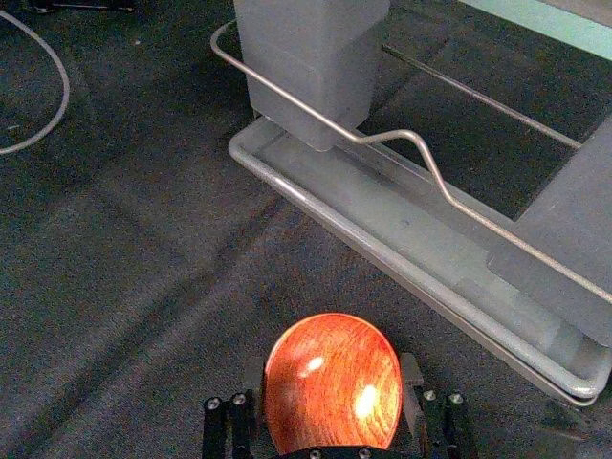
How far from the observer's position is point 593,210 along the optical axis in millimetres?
117

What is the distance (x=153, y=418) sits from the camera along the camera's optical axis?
17.6cm

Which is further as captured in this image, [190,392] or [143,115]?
[143,115]

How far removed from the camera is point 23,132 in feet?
0.859

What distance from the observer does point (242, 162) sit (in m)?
0.234

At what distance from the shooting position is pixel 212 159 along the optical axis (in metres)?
0.249

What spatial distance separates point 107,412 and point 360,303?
134mm

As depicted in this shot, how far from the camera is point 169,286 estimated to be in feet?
0.679

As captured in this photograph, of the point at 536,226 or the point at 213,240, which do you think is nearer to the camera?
the point at 536,226

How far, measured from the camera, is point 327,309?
0.200 m

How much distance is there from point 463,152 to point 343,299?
142 millimetres

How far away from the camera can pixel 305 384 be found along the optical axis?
5.93 inches

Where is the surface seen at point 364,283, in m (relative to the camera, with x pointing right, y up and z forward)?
(0.032, -0.029, 0.206)

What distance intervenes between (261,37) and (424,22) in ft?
0.772

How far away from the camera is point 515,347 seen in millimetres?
173

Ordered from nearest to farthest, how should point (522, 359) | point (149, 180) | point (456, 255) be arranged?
point (522, 359) < point (456, 255) < point (149, 180)

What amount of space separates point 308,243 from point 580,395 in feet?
0.480

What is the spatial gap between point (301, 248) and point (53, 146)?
186 millimetres

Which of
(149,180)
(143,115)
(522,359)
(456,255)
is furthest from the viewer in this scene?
(143,115)

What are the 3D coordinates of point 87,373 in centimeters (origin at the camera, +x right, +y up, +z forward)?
(-10.8, -7.1, 18.6)

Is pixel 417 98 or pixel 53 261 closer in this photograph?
pixel 53 261

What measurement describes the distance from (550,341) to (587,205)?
0.093 meters

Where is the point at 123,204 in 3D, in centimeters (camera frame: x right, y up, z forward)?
(-11.2, 1.6, 23.2)
